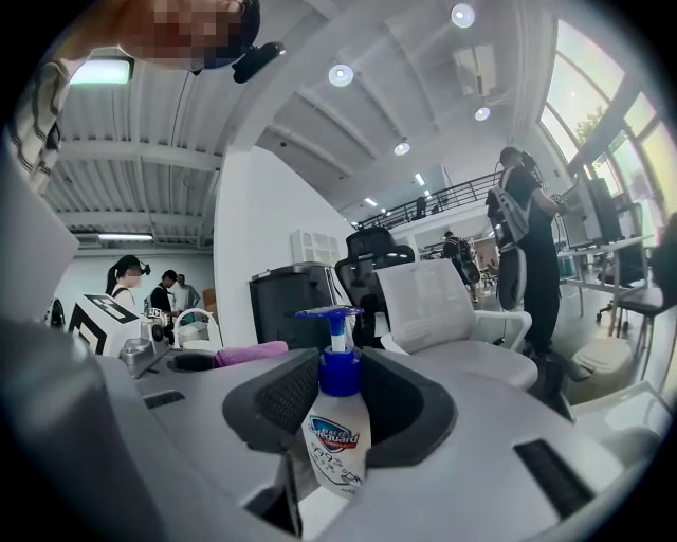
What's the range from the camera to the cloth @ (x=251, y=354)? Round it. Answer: Approximately 12 cm.
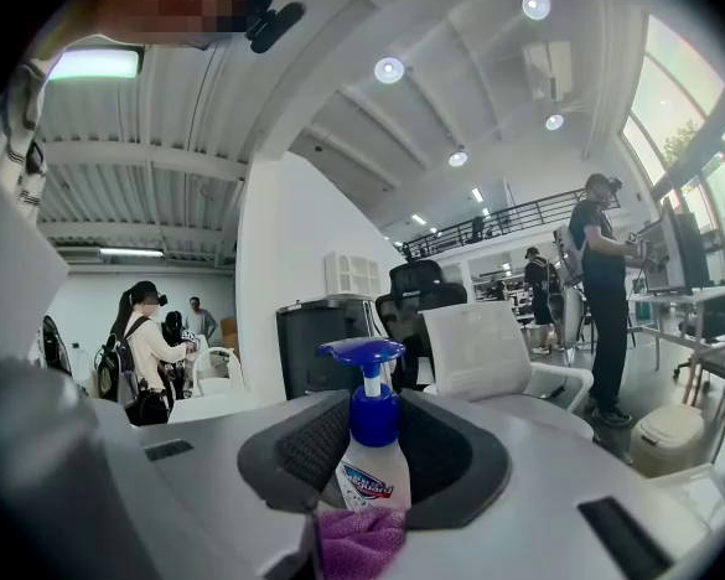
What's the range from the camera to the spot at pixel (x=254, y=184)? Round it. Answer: Approximately 125 cm.
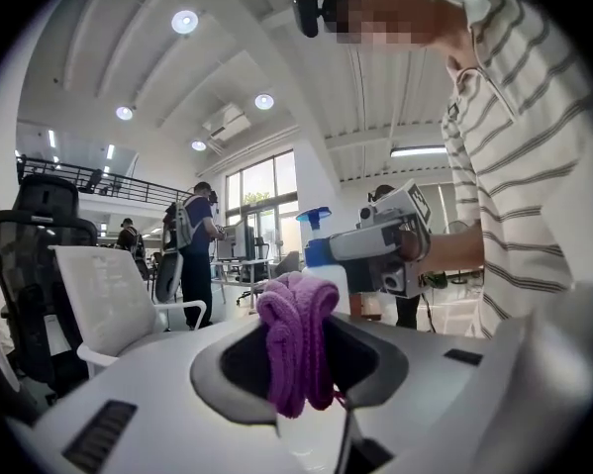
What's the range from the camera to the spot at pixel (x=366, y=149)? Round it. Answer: Approximately 241 cm.
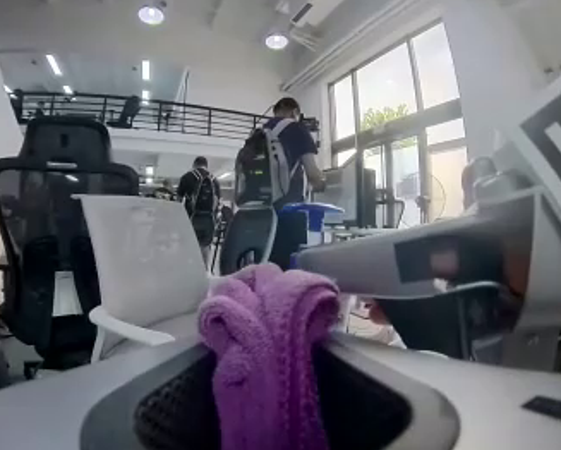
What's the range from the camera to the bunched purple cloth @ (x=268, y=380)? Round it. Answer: Approximately 9 cm.
